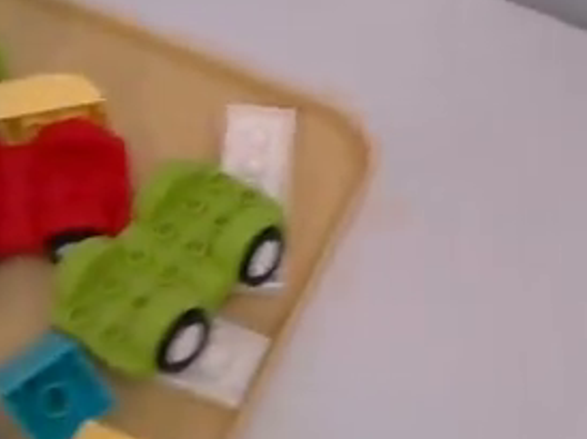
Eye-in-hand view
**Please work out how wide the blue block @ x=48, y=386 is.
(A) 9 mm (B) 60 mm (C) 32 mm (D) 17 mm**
C

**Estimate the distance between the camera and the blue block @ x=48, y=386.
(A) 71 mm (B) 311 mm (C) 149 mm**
B

